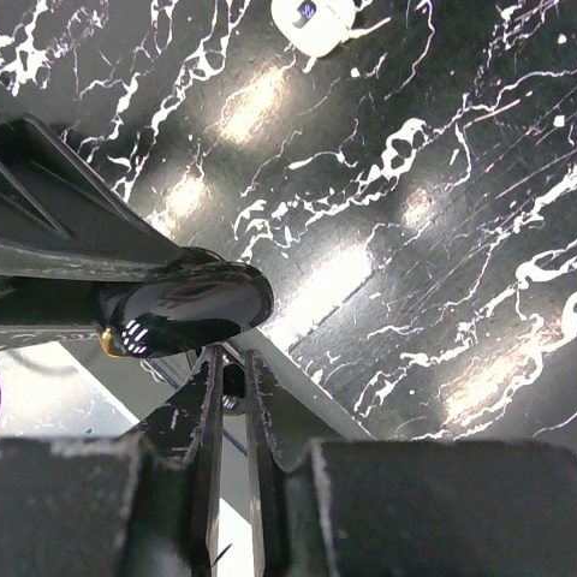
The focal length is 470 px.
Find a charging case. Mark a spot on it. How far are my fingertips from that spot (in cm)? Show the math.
Where the fingertips would meet: at (233, 355), depth ≈ 14.9 cm
Charging case: at (315, 24), depth ≈ 30.7 cm
Ahead = object depth - fingertip depth = 30.7 - 14.9 = 15.8 cm
Right of the fingertips ≈ 5.2 cm
Down from the fingertips ≈ -19.6 cm
Straight-line distance = √(ahead² + right² + down²) = √(15.8² + 5.2² + (-19.6)²) = 25.7 cm
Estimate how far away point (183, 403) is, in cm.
9.6
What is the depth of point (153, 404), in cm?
9.4
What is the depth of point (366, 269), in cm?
36.6
